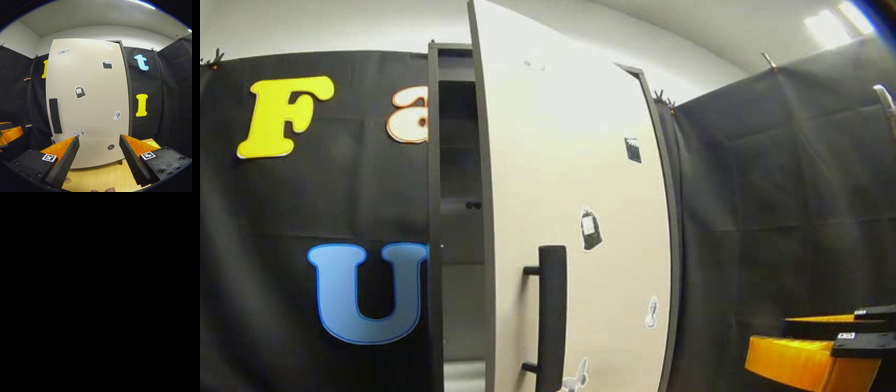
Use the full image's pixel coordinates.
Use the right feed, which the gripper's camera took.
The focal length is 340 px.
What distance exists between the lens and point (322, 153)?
740mm

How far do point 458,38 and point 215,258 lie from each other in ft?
3.687

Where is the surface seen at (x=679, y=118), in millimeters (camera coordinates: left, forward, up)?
(-595, 1372, 388)

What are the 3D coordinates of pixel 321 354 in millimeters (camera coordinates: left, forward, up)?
(541, 605, -447)

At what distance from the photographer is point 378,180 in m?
0.792

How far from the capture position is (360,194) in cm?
75.9

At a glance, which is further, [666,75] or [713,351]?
[666,75]

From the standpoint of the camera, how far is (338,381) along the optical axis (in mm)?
606

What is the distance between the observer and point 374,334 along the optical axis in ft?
2.223

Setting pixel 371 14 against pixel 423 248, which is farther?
pixel 371 14

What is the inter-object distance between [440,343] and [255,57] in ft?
3.670

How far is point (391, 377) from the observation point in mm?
672

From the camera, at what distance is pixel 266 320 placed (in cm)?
55.6

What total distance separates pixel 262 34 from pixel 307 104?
1.509 ft

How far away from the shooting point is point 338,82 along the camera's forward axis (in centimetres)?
82.0

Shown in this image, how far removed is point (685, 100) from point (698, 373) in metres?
1.315

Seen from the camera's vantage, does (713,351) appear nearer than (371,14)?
No
